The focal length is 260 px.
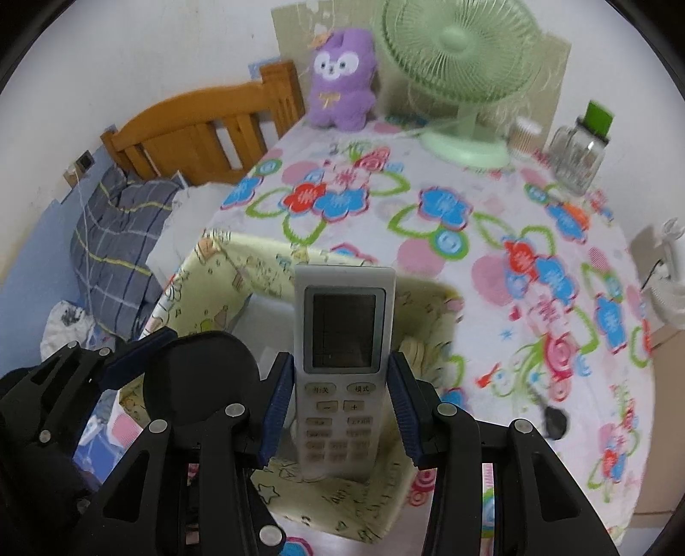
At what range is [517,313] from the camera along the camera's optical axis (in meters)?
0.231

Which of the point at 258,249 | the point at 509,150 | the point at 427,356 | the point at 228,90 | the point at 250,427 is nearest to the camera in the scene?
the point at 250,427

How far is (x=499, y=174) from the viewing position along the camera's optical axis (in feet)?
1.128

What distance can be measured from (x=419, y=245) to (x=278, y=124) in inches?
18.98

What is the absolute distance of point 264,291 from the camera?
0.787ft

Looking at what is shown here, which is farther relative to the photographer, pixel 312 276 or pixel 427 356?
pixel 427 356

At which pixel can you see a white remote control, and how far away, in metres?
(342, 354), 0.115 metres

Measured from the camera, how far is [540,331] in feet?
0.713

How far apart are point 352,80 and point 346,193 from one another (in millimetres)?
243

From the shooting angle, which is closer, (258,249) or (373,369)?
(373,369)

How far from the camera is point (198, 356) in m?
0.120

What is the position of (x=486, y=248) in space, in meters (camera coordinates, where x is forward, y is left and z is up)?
(0.275, -0.173, 0.053)

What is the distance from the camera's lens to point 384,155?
1.254ft

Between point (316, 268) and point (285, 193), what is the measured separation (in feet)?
0.940

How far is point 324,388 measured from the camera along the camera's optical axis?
0.116 metres

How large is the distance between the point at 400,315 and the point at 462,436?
0.394 feet

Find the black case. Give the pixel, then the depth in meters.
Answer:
[197, 376], 0.114 meters

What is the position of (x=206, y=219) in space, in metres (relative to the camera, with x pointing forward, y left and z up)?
(0.446, 0.256, 0.141)

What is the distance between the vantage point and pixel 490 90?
8.61 inches
